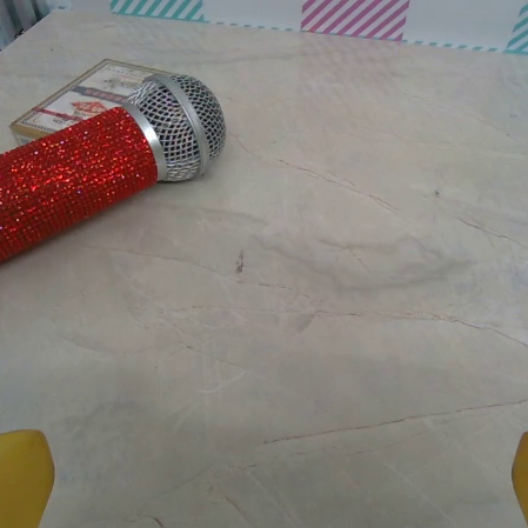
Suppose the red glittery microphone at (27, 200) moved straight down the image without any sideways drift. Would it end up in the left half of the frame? yes
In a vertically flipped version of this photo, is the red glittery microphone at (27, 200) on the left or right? left
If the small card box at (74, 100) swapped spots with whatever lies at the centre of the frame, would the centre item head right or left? left
